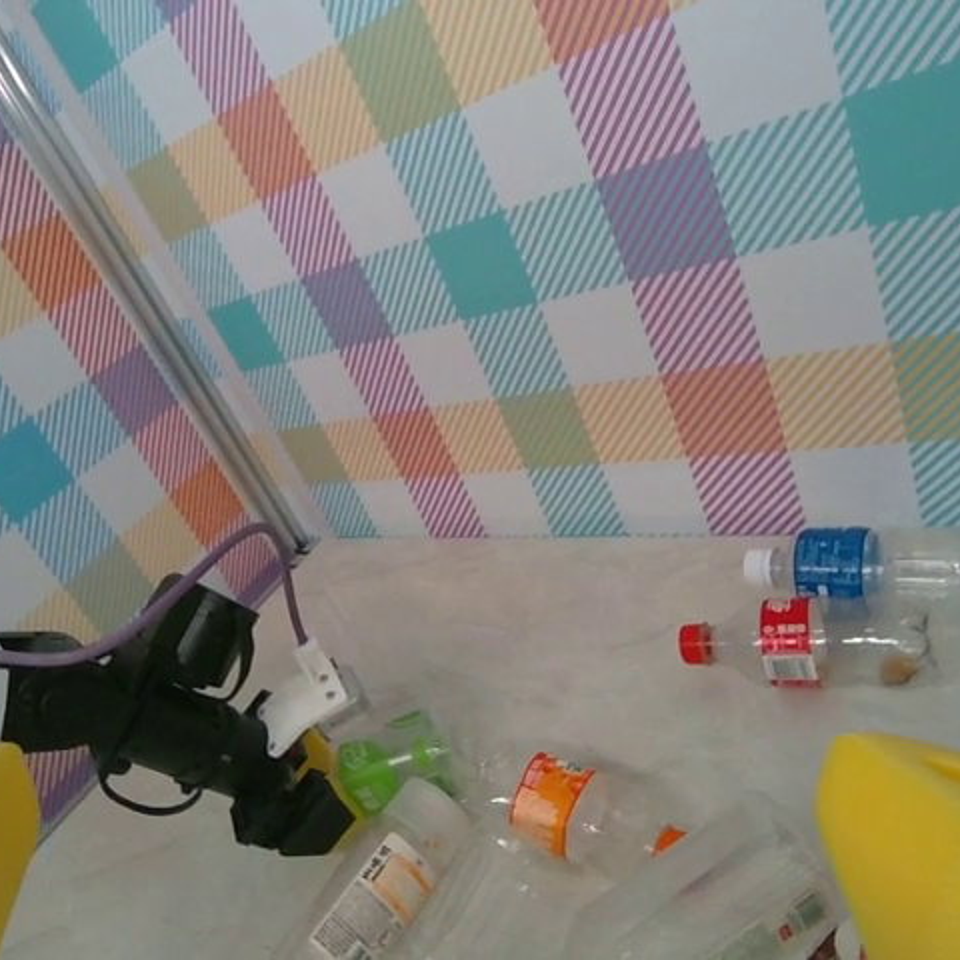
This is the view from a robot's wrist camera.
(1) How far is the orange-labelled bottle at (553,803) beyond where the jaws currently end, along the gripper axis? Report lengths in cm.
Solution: 29.0 centimeters
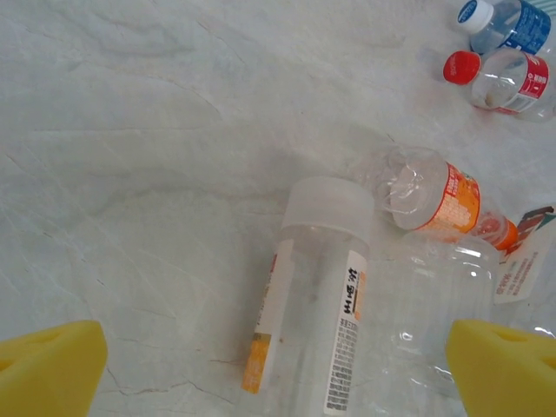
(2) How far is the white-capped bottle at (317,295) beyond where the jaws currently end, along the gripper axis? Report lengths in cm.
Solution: 8.1 centimeters
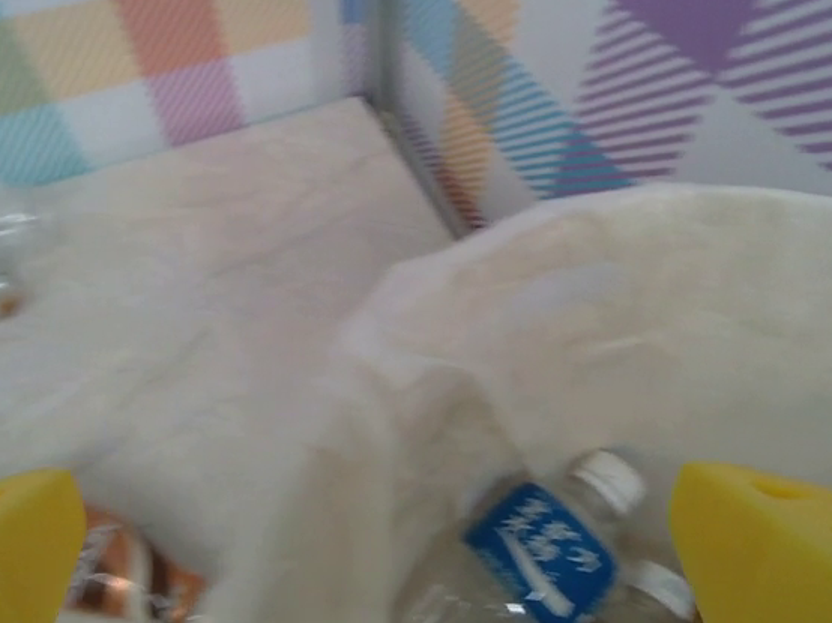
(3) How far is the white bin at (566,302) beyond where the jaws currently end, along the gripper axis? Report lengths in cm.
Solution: 11.1 centimeters
